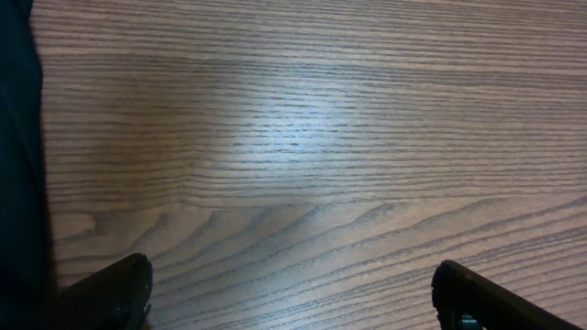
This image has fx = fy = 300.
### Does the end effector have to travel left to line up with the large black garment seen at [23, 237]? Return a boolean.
true

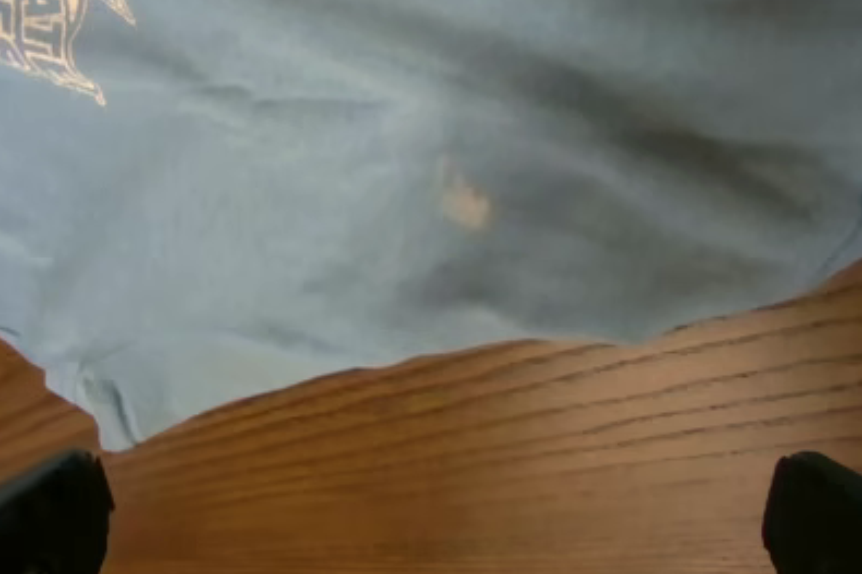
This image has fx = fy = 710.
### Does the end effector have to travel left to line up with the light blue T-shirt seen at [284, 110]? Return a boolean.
true

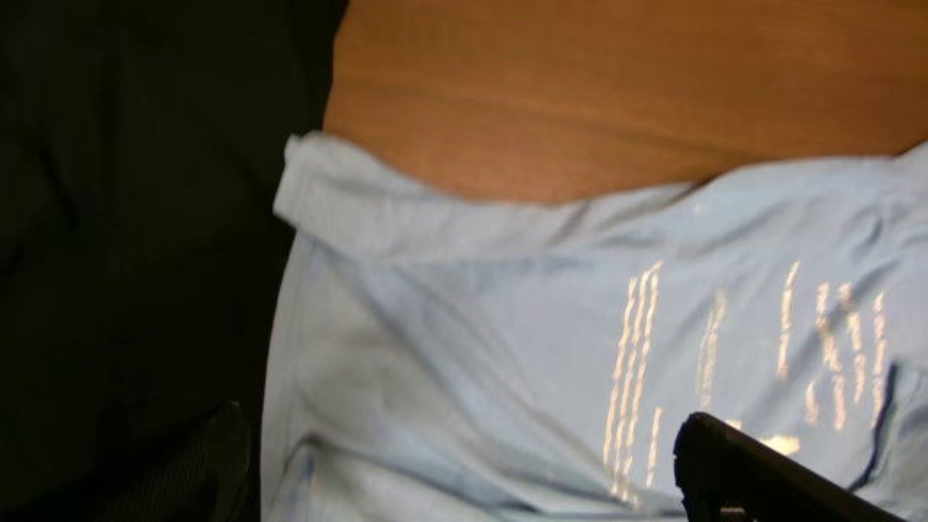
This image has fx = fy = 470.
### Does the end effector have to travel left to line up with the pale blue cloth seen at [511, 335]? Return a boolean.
false

